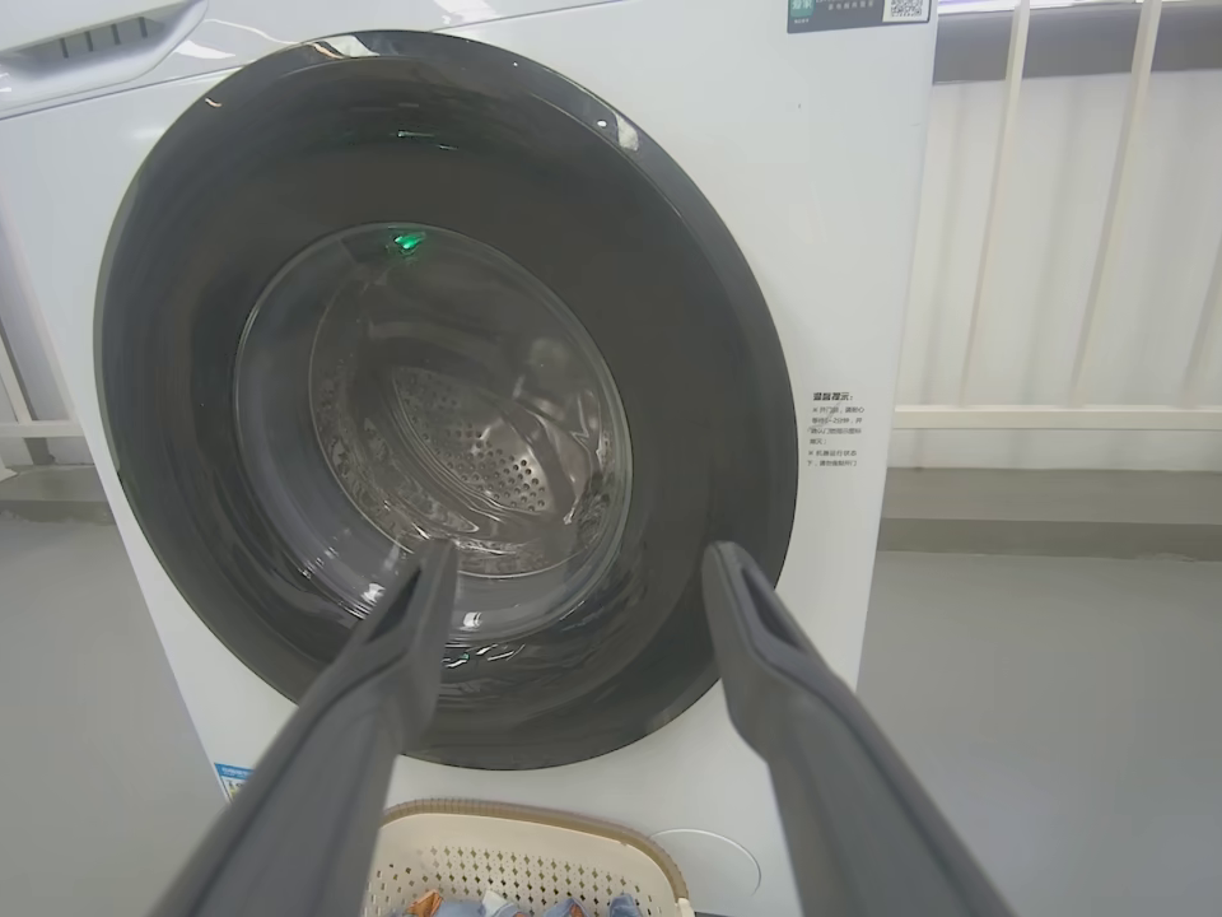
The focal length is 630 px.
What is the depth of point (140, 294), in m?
0.393
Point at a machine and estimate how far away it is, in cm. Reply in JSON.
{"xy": [467, 250], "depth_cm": 36.7}
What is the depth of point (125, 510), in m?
0.499
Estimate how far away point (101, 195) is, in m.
0.400
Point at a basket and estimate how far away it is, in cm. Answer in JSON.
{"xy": [462, 848], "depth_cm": 53.1}
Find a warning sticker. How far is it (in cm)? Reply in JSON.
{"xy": [835, 415], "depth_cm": 35.4}
